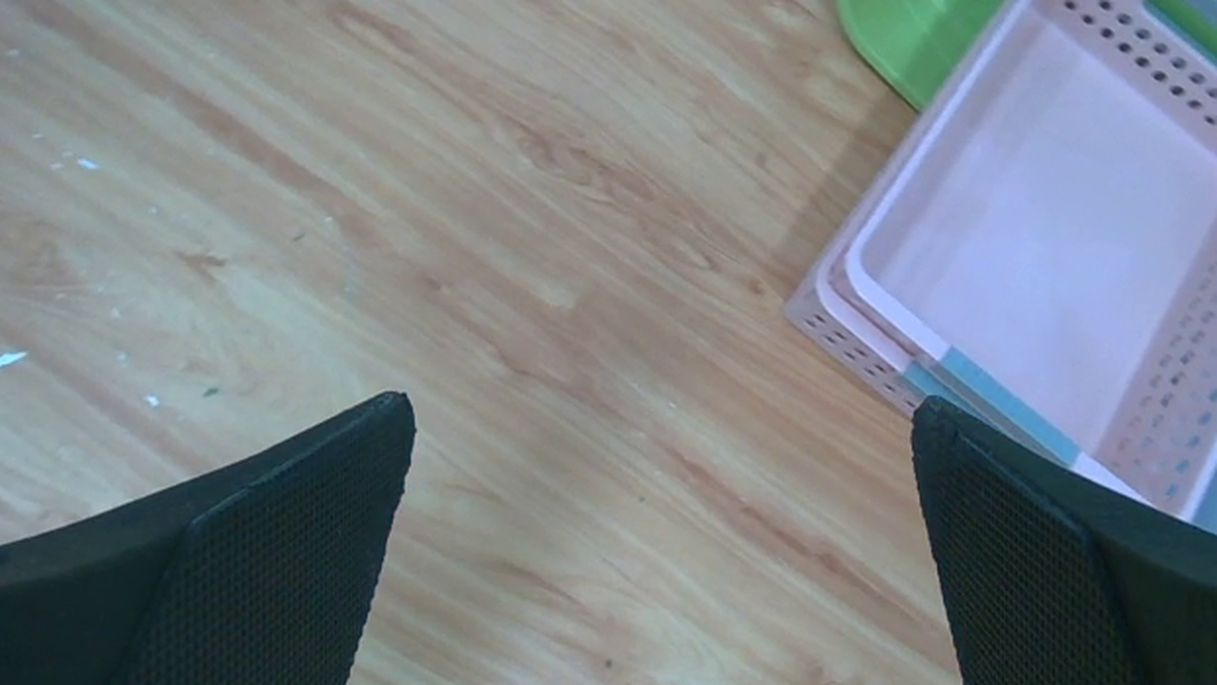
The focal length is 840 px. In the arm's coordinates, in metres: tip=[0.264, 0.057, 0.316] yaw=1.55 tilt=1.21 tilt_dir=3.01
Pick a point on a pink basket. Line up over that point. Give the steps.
Pink basket: pixel (1061, 269)
Where the gripper would land: (508, 526)
Error right in the picture ≈ 0.316 m
Error up in the picture ≈ 0.156 m
Picture right, in the arm's axes = (cos(yaw), sin(yaw)) = (cos(1.55), sin(1.55)) = (0.021, 1.000)
Picture up, in the arm's axes = (-sin(yaw), cos(yaw)) = (-1.000, 0.021)
Move = error right × picture right + error up × picture up = 0.316 × (0.021, 1.000) + 0.156 × (-1.000, 0.021) = (-0.149, 0.319) m
New position = tip + move = (0.264, 0.057) + (-0.149, 0.319) = (0.115, 0.376) m
Length of the move = √((-0.149)² + 0.319²) = 0.352 m
Lined up to begin with (within 0.02 m)? 0.352 ≥ 0.02, so no
